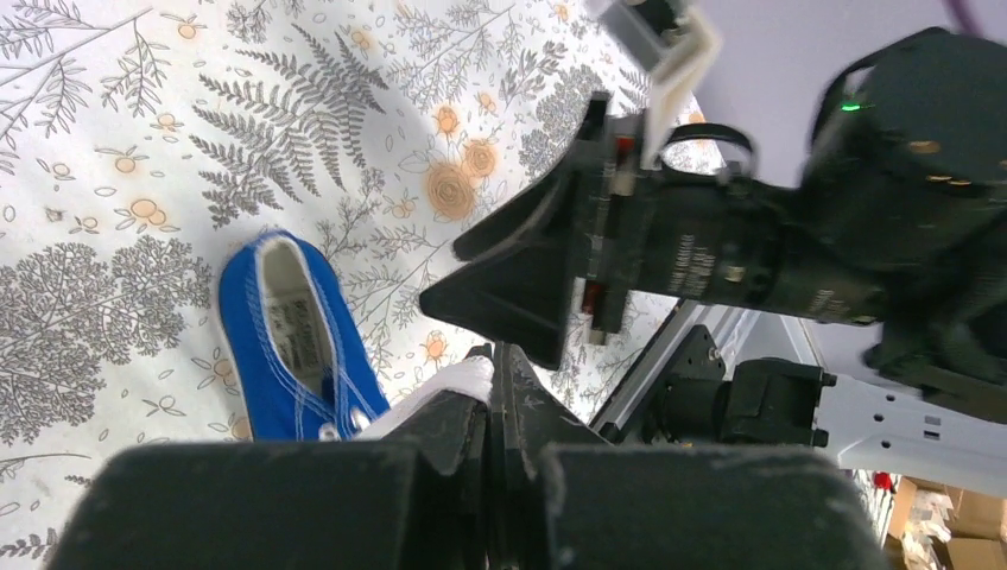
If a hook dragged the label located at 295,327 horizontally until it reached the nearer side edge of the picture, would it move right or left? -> left
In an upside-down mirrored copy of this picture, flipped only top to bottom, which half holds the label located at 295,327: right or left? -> left
